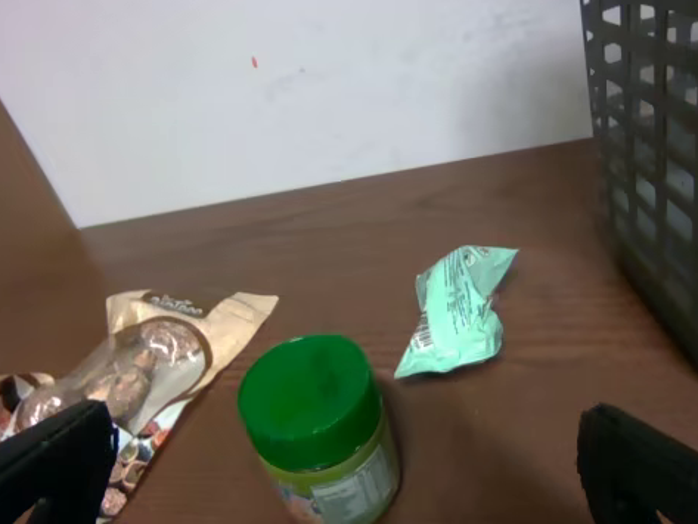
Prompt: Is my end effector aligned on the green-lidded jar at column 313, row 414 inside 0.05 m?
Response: no

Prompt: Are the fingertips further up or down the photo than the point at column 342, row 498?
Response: up

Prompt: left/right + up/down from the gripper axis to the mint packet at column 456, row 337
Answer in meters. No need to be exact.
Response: right: 0.07 m, down: 0.10 m

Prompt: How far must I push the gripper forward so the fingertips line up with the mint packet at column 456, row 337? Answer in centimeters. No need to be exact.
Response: around 17 cm

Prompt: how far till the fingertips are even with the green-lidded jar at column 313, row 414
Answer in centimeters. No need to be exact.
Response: around 9 cm

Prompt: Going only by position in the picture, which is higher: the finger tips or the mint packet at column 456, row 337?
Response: the mint packet at column 456, row 337

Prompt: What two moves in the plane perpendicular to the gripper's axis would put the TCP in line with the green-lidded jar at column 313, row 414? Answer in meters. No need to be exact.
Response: left: 0.01 m, down: 0.08 m

